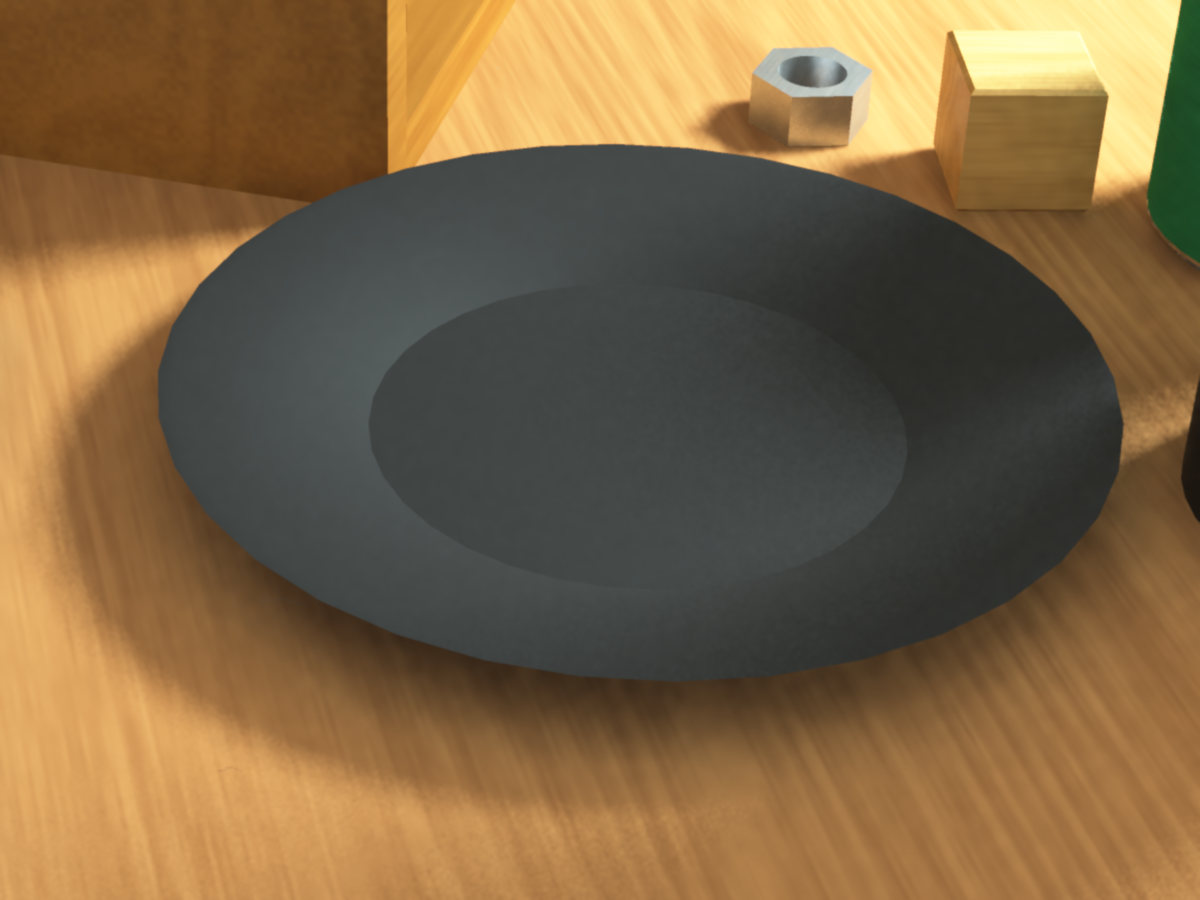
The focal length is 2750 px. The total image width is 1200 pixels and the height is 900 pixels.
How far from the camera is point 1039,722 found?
1.599 ft

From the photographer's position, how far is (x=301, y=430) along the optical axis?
53.5cm

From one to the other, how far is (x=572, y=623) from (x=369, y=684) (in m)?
0.04

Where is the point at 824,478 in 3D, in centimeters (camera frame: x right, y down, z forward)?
(4.4, 0.6, 53.9)

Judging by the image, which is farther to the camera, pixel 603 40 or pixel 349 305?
pixel 603 40

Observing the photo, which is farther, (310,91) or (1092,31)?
(1092,31)

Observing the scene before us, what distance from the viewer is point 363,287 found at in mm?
579

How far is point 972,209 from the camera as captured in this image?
636mm

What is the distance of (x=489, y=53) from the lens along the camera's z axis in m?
0.69

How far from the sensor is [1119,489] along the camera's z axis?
547 millimetres

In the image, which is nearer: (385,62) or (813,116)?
(385,62)

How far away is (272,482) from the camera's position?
51.6cm

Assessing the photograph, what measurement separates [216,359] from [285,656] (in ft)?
0.26

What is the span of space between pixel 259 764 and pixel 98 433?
106 millimetres

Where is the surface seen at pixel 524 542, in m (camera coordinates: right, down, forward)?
(-0.014, 0.017, 0.518)

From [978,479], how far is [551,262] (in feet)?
0.38

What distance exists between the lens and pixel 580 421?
1.811 ft
